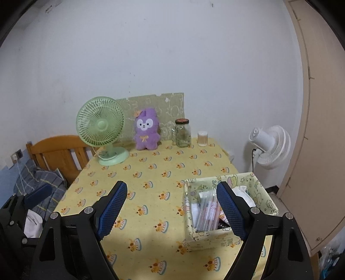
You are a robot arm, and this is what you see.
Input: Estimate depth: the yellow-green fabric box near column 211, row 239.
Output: 18.5cm
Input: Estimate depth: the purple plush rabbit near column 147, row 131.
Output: 66.8cm
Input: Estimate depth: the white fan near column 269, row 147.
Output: 62.6cm
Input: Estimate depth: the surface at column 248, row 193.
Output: 30.8cm
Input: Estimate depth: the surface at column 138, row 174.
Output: 51.5cm
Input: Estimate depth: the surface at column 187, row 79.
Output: 65.4cm
